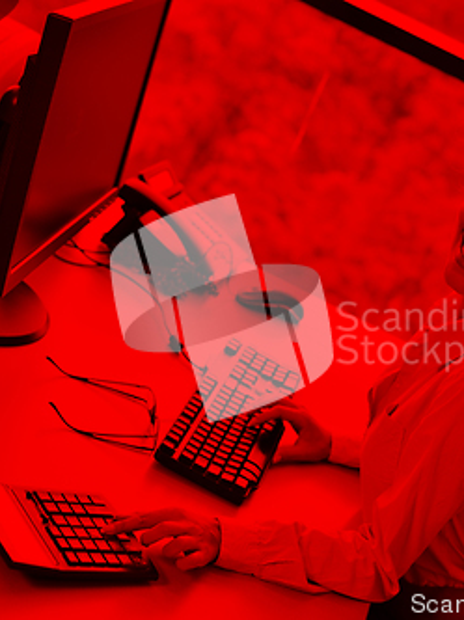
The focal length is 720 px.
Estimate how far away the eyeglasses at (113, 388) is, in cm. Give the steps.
Opposite edges: (48, 401), (158, 434)
Actual span: about 17.3 cm
Span in the image = sqrt((158 - 48)^2 + (434 - 401)^2) = 115 px
Depth = focal length * actual span / span in the image = 720 * 17.3 / 115 = 108.3 cm
